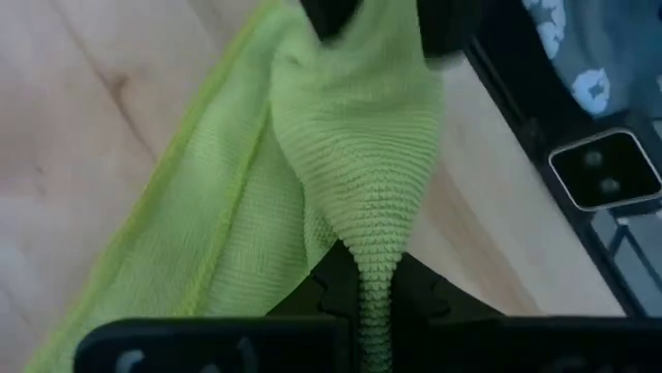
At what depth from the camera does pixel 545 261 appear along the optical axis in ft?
0.65

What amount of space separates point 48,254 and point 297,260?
76 mm

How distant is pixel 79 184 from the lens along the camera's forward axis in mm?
105

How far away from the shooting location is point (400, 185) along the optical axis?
0.320ft

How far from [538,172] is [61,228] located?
24.5 cm

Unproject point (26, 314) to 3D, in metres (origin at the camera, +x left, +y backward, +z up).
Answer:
(0.086, -0.093, -0.035)

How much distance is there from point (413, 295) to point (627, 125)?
0.18 meters

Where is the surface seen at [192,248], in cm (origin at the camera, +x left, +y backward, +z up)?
(4.9, -11.6, -2.0)

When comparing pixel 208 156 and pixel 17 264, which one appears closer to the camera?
pixel 17 264

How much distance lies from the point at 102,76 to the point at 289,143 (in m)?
0.07

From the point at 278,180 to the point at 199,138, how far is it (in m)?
0.03

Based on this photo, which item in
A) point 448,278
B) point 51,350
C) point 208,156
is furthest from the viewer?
point 448,278

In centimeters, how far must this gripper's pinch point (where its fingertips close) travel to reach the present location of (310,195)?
2.5

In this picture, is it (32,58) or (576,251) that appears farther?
(576,251)

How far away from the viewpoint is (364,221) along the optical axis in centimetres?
9.2

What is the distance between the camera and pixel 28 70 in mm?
106

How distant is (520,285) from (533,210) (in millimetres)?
48

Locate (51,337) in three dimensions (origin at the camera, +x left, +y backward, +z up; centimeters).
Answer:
(8.0, -9.4, -4.2)

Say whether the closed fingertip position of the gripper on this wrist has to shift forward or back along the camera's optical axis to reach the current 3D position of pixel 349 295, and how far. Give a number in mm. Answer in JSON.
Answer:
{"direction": "back", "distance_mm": 44}

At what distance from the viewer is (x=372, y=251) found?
0.295 ft

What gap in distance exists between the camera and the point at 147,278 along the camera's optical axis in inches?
4.24

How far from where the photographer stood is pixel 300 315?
0.06m

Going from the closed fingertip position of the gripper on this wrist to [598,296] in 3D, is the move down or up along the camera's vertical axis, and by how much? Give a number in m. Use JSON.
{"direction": "down", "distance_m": 0.050}

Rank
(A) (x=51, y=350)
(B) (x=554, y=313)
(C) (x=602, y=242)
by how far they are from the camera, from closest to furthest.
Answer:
(A) (x=51, y=350) < (B) (x=554, y=313) < (C) (x=602, y=242)

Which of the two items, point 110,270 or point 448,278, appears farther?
point 448,278

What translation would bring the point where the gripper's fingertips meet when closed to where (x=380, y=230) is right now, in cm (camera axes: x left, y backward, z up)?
(-0.2, 2.0, 0.8)

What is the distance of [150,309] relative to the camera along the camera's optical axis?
0.11 meters
